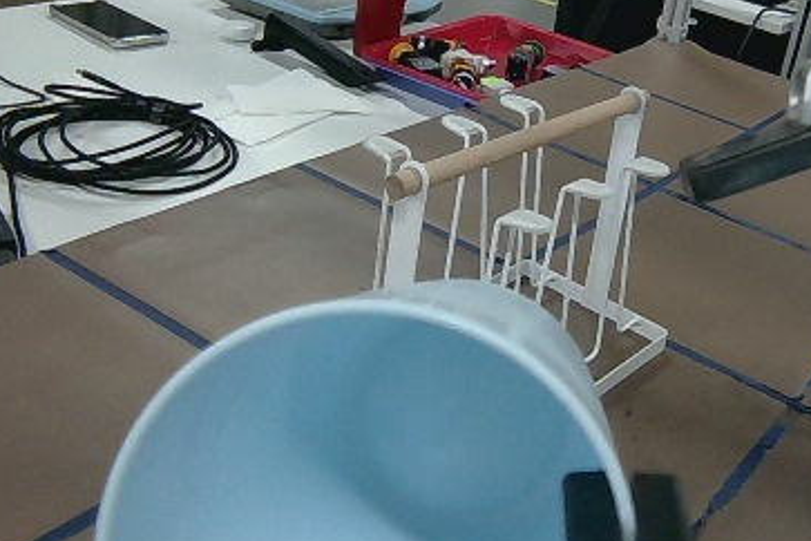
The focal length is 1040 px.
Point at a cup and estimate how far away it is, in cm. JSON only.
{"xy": [345, 472], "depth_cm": 20.9}
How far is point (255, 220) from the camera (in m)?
0.814
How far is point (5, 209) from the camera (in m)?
0.911
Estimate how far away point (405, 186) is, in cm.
52.2
